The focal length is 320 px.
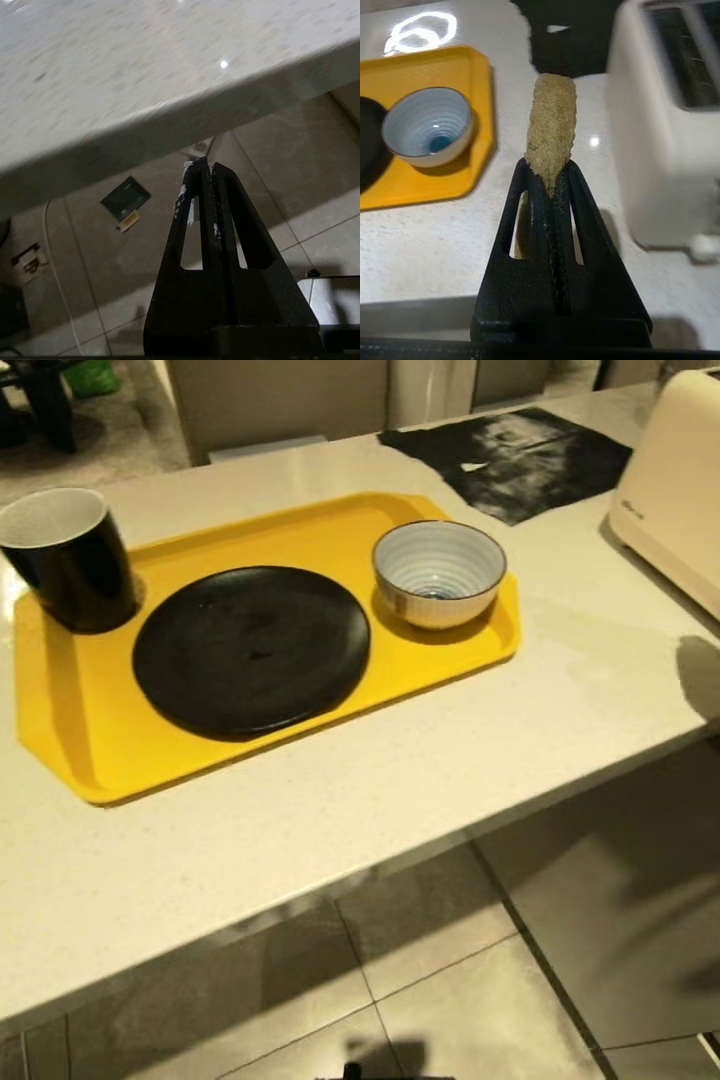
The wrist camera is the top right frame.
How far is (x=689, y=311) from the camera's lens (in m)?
0.311

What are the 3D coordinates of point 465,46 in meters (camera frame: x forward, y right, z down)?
(0.527, -0.123, -0.221)

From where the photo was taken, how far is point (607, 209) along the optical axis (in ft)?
1.229

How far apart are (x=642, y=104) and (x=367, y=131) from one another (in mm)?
385

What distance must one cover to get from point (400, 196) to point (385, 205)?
23mm

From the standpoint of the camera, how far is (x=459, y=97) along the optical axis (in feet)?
1.363

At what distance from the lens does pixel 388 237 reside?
381 mm

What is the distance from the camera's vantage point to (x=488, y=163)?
0.424m

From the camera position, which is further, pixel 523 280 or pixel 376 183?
pixel 376 183

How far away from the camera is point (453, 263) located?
358mm

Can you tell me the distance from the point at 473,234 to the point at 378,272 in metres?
0.118

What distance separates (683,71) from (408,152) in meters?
0.315

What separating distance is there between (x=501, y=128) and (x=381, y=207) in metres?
0.192

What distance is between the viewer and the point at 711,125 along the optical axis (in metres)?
0.228

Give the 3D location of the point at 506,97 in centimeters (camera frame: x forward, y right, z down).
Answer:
(48.4, -5.1, -12.4)

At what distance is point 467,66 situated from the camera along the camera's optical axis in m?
0.530

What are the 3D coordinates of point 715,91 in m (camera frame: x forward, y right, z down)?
(0.252, 0.130, -0.066)

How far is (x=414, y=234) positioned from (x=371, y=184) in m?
0.104

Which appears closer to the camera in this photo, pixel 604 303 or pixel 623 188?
pixel 604 303

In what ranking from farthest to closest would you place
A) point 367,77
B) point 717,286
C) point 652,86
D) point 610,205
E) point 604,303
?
point 367,77 > point 610,205 > point 717,286 > point 652,86 > point 604,303

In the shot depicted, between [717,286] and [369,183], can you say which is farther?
[369,183]

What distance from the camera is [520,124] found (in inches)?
17.84

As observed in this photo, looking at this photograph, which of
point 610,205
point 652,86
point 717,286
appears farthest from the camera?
point 610,205
